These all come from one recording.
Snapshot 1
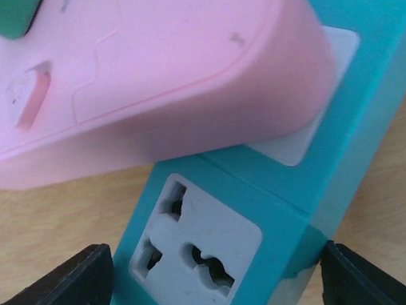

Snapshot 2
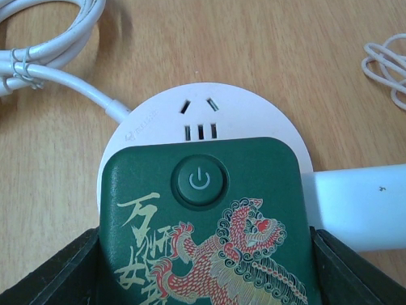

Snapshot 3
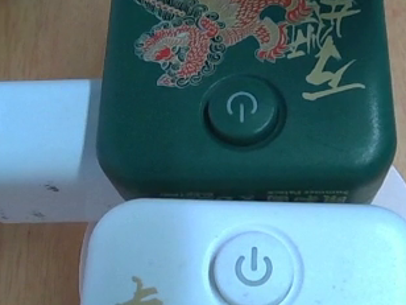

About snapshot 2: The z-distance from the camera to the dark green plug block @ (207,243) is 8 cm.
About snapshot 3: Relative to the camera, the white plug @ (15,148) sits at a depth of 12 cm.
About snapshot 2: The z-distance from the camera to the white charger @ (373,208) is 10 cm.
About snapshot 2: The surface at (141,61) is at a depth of 20 cm.
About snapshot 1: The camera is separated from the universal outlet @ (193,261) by 9 cm.
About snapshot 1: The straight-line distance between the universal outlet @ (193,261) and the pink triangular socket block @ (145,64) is 5 cm.
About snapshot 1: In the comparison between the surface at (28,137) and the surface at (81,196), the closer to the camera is the surface at (28,137).
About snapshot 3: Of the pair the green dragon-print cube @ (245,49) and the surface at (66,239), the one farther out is the surface at (66,239).
